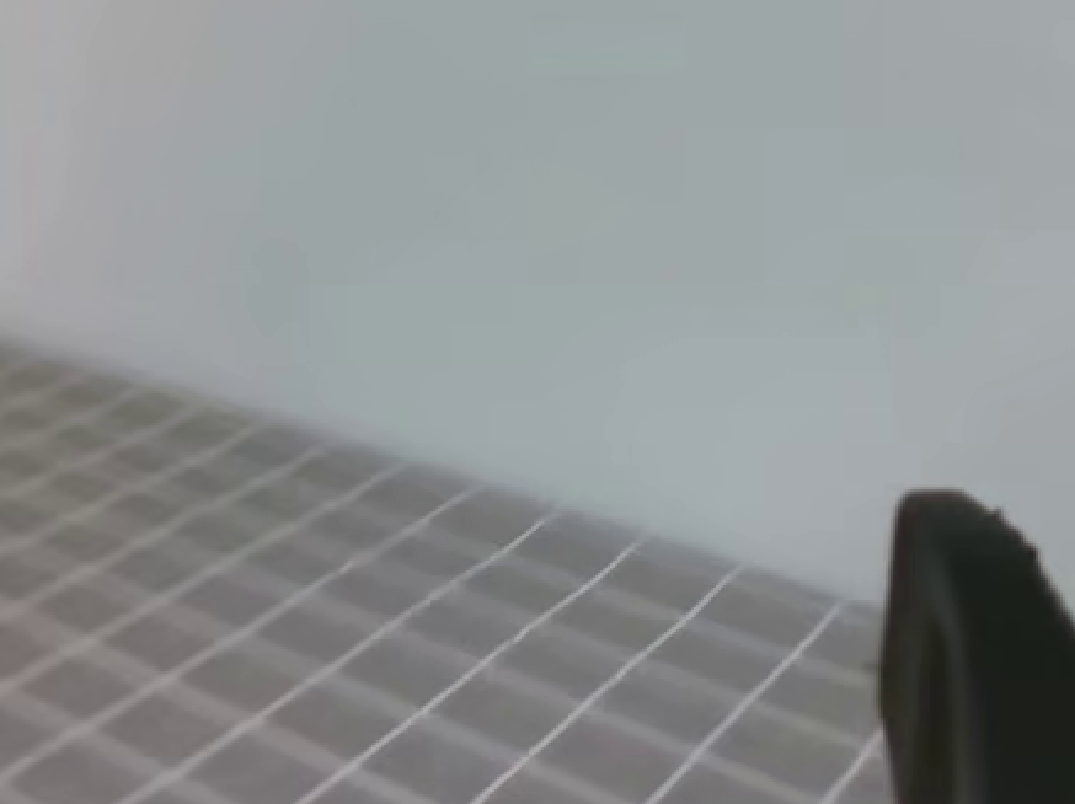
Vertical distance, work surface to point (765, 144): 19 cm
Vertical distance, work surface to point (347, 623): 0 cm
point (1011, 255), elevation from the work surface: 16 cm
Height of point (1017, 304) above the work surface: 14 cm
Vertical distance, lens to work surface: 32 cm
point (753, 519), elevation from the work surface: 2 cm
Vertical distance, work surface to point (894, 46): 23 cm
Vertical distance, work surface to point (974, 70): 23 cm
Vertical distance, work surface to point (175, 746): 0 cm
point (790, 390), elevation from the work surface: 8 cm
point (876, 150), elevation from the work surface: 19 cm
